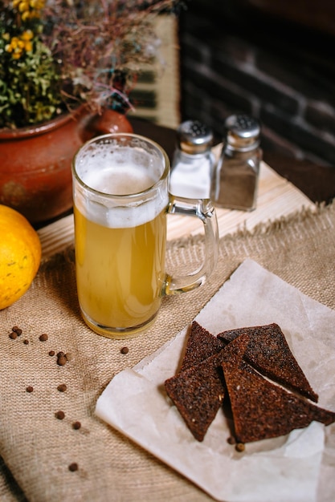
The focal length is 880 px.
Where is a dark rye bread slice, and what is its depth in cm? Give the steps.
Pixel: (272, 357)
Opposite edges: (238, 328), (317, 398)
Size in the image = √((317 - 238)² + (398 - 328)²) = 106 px
Actual size ≈ 8.0 cm
Distance from the camera = focal length · actual size / size in the image = 880 · 8.0 / 106 = 66.4 cm
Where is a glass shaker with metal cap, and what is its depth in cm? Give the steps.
Pixel: (238, 165)
Opposite edges: (232, 208), (245, 115)
Size in the image = √((245 - 232)² + (208 - 115)²) = 94 px
Actual size ≈ 8.9 cm
Distance from the camera = focal length · actual size / size in the image = 880 · 8.9 / 94 = 83.3 cm
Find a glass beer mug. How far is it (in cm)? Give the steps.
Pixel: (128, 232)
Opposite edges: (125, 135), (132, 335)
Size in the image = √((132 - 125)² + (335 - 135)²) = 200 px
Actual size ≈ 15.4 cm
Distance from the camera = focal length · actual size / size in the image = 880 · 15.4 / 200 = 67.8 cm
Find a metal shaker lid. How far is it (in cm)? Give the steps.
Pixel: (242, 132)
Opposite edges: (232, 115), (251, 149)
Size in the image = √((251 - 232)² + (149 - 115)²) = 39 px
Actual size ≈ 3.7 cm
Distance from the camera = focal length · actual size / size in the image = 880 · 3.7 / 39 = 83.5 cm
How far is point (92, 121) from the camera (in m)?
0.779
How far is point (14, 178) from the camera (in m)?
0.759
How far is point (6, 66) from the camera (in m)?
0.764
